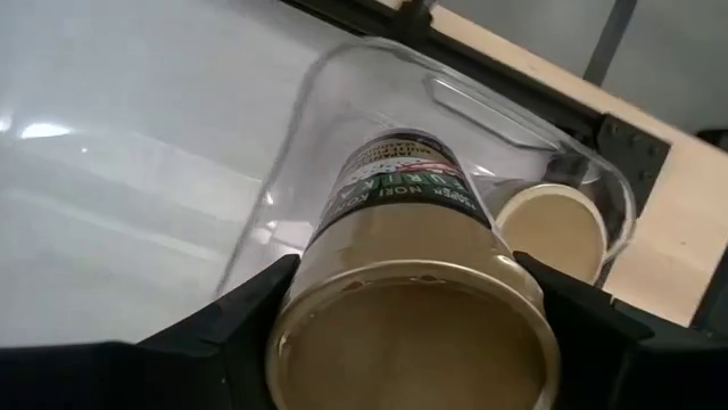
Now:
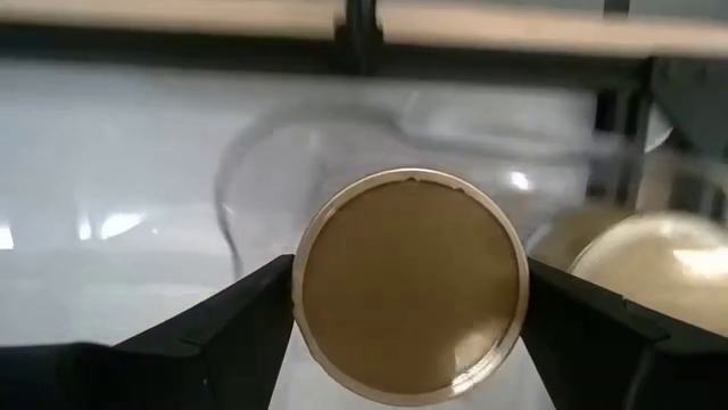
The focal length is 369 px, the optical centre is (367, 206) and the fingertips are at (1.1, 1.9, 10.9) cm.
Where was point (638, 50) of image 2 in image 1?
[599, 107]
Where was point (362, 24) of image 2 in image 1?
[420, 7]
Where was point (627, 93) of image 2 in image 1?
[582, 135]
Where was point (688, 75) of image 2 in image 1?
[624, 137]
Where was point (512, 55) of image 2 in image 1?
[516, 75]
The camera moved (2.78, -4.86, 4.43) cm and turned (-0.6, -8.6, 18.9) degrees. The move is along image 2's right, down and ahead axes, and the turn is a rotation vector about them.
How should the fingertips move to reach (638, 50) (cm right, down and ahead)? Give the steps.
Same point in image 1: (599, 107)
Lens distortion: small
Corrected for the turn = (599, 107) rotated by (0.6, 8.6, -18.9) degrees = (632, 5)
Disparity in y = 5 - 50 = -45 px
Pixels from centre = 5 - 206 = -201 px
Depth = (focal length * move down - pixels from centre * move ahead) / disparity = (369 * (-4.86) - (-201) * 4.43) / (-45) = (-1793.34 - (-890.43)) / (-45) = -902.91 / (-45) = 20.1 cm
Right of the camera ~ 15.0 cm
Down from the camera ~ -8.6 cm
Offset = (right, down, depth) - fingertips = (15.0, -8.6, 20.1) - (1.1, 1.9, 10.9) = (13.9, -10.5, 9.2) cm
Would the fingertips close on that exact spot? no
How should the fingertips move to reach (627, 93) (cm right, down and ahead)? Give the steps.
Same point in image 1: (582, 135)
Lens distortion: small
Corrected for the turn = (582, 135) rotated by (0.6, 8.6, -18.9) degrees = (623, 41)
Disparity in y = 41 - 93 = -52 px
Pixels from centre = 41 - 206 = -165 px
Depth = (focal length * move down - pixels from centre * move ahead) / disparity = (369 * (-4.86) - (-165) * 4.43) / (-52) = (-1793.34 - (-730.95)) / (-52) = -1062.39 / (-52) = 20.4 cm
Right of the camera = (x - centre x) * depth / focal length = (627 - 367) * 20.4 / 369 = 14.4 cm
Down from the camera = (y - centre y) * depth / focal length = (93 - 206) * 20.4 / 369 = -6.2 cm
Offset = (right, down, depth) - fingertips = (14.4, -6.2, 20.4) - (1.1, 1.9, 10.9) = (13.3, -8.1, 9.5) cm
Would the fingertips close on that exact spot? no
